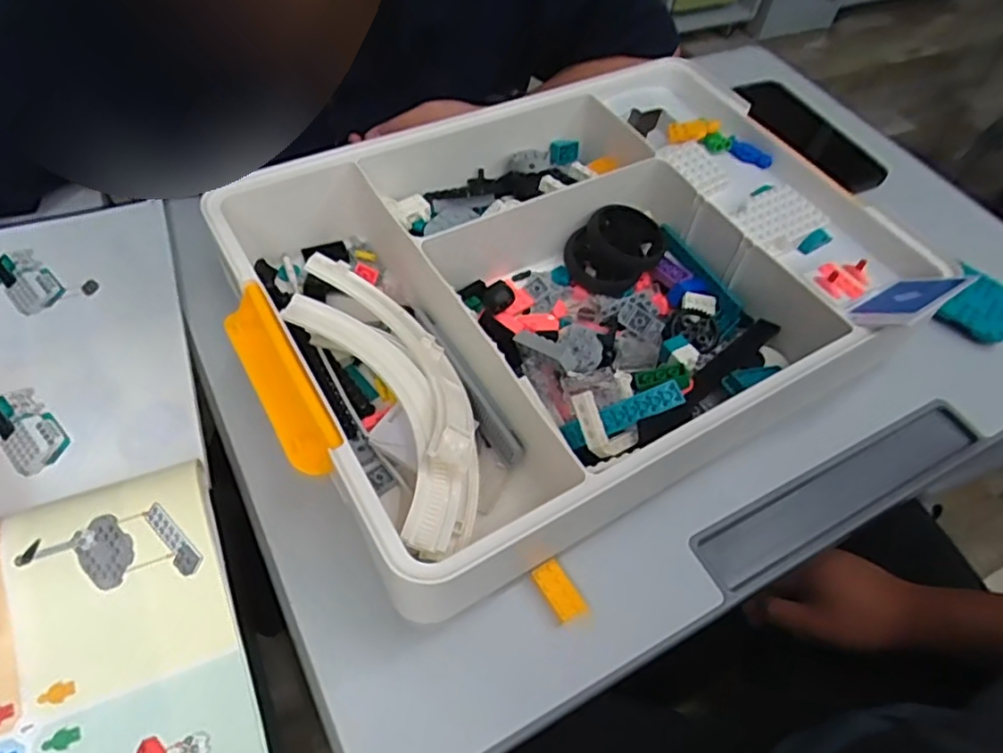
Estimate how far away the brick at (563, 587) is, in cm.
36.5
